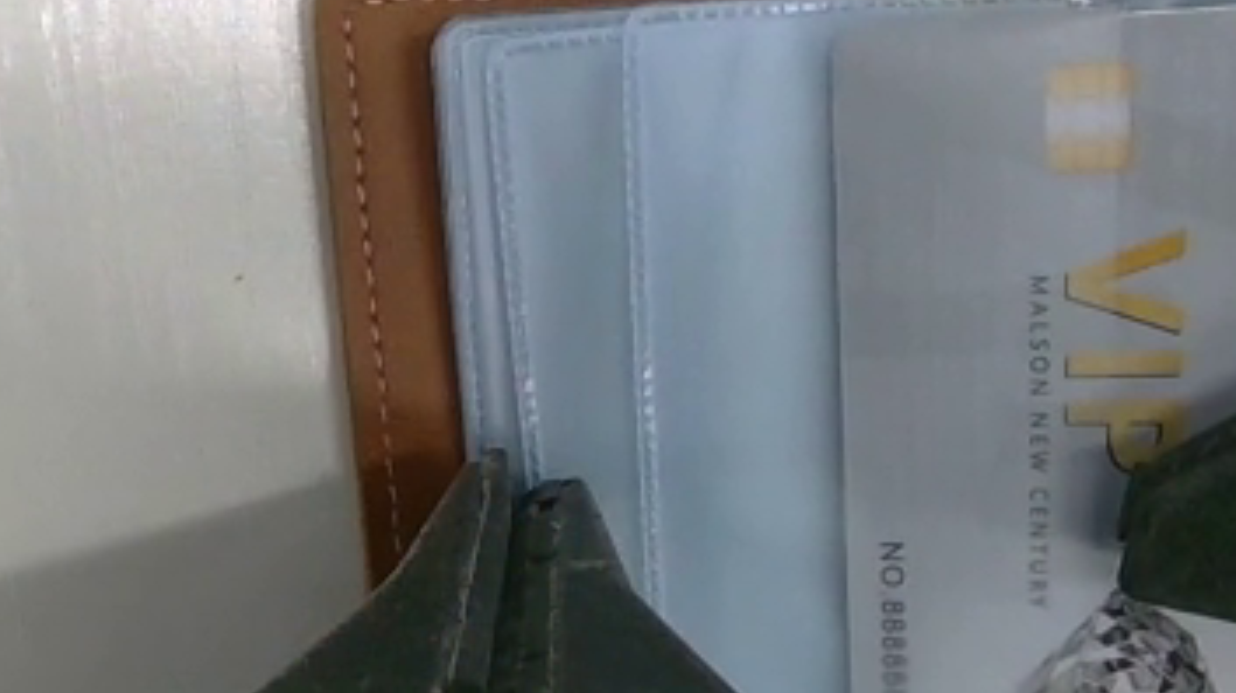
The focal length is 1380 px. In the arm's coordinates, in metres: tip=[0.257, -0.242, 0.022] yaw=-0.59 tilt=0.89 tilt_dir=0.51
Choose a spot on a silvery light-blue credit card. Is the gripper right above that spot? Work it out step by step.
Silvery light-blue credit card: at (1097, 208)
Where the gripper would land: (502, 495)
Gap right in the image ≈ 0.049 m
Gap up in the image ≈ 0.033 m
Image right, in the arm's axes = (cos(yaw), sin(yaw)) = (cos(-0.59), sin(-0.59)) = (0.831, -0.556)
Image up, in the arm's axes = (-sin(yaw), cos(yaw)) = (0.556, 0.831)
Move = gap right × image right + gap up × image up = 0.049 × (0.831, -0.556) + 0.033 × (0.556, 0.831) = (0.059, 0.000) m
New position = tip + move = (0.257, -0.242) + (0.059, 0.000) = (0.316, -0.242) m
Distance to move = √(0.059² + 0.000²) = 0.059 m
Lined up (within 0.02 m)? 0.059 ≥ 0.02, so no
